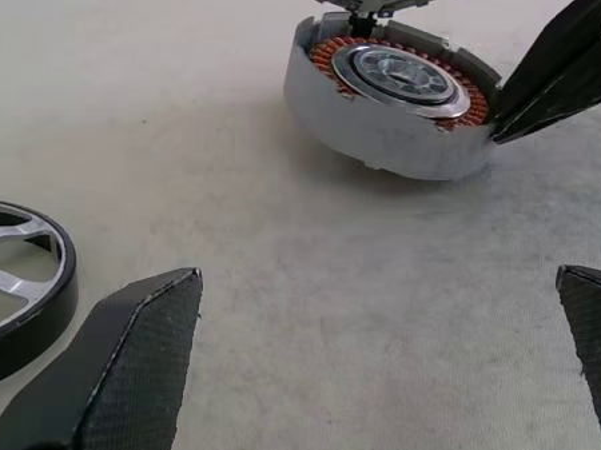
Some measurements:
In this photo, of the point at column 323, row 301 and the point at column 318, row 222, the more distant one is the point at column 318, row 222.
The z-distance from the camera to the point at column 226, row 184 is 0.178 metres.
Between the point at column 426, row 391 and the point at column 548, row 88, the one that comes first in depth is the point at column 426, row 391.
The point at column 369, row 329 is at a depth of 0.137 metres.
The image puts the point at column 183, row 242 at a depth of 0.159 metres.
